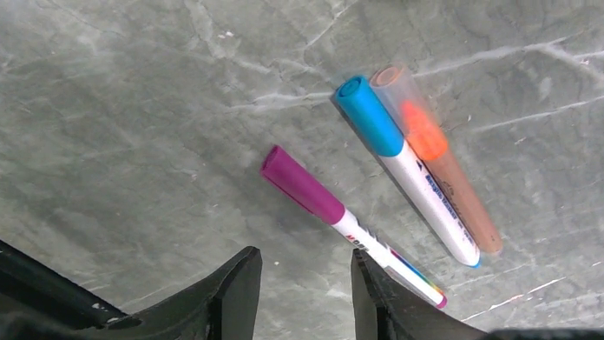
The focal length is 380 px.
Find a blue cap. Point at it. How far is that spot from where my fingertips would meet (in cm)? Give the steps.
Where the fingertips would meet: at (305, 255), depth ≈ 14.9 cm
Blue cap: at (358, 102), depth ≈ 12.5 cm
Forward = object depth − fingertip depth = 12.5 − 14.9 = -2.4 cm
Right of the fingertips ≈ 1.9 cm
Down from the fingertips ≈ -5.4 cm
Straight-line distance = √(forward² + right² + down²) = √((-2.4)² + 1.9² + (-5.4)²) = 6.2 cm
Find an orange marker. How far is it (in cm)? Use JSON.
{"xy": [391, 83], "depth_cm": 12.2}
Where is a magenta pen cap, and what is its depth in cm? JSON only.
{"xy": [282, 170], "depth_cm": 14.0}
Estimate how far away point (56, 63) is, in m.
0.112
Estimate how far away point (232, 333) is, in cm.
11.3
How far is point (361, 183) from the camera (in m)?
0.160
